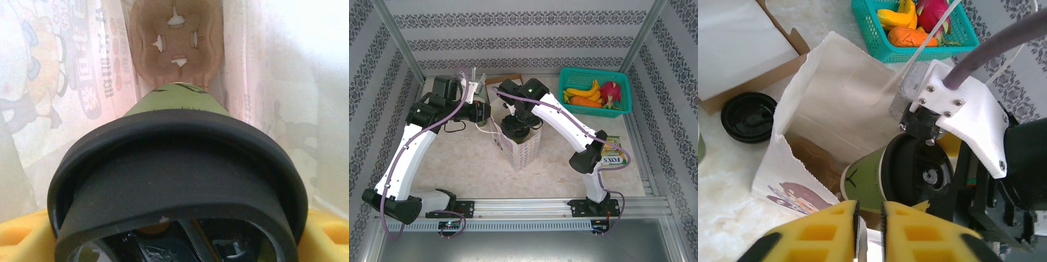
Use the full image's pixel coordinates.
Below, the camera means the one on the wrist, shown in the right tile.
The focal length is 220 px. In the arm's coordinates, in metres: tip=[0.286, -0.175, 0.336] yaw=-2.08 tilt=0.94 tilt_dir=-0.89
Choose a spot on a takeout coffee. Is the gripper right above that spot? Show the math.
Takeout coffee: at (865, 184)
Going straight down, the gripper lands at: (781, 217)
Gap right in the image ≈ 0.051 m
Gap up in the image ≈ 0.031 m
Image right, in the arm's axes = (cos(yaw), sin(yaw)) = (cos(-2.08), sin(-2.08)) = (-0.487, -0.873)
Image up, in the arm's axes = (-sin(yaw), cos(yaw)) = (0.873, -0.487)
Move = gap right × image right + gap up × image up = 0.051 × (-0.487, -0.873) + 0.031 × (0.873, -0.487) = (0.002, -0.060) m
Goal = tip + move = (0.286, -0.175) + (0.002, -0.060) = (0.288, -0.235) m
Length of the move = √(0.002² + (-0.060)²) = 0.060 m
Lined up (within 0.02 m)? 0.060 ≥ 0.02, so no
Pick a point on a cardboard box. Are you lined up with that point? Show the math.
Cardboard box: at (736, 43)
Going straight down, the gripper lands at: (781, 217)
Gap right in the image ≈ -0.131 m
Gap up in the image ≈ 0.299 m
Image right, in the arm's axes = (cos(yaw), sin(yaw)) = (cos(-2.08), sin(-2.08)) = (-0.487, -0.873)
Image up, in the arm's axes = (-sin(yaw), cos(yaw)) = (0.873, -0.487)
Move = gap right × image right + gap up × image up = -0.131 × (-0.487, -0.873) + 0.299 × (0.873, -0.487) = (0.325, -0.031) m
Goal = tip + move = (0.286, -0.175) + (0.325, -0.031) = (0.611, -0.206) m
Length of the move = √(0.325² + (-0.031)²) = 0.326 m
Lined up (within 0.02 m)? 0.326 ≥ 0.02, so no
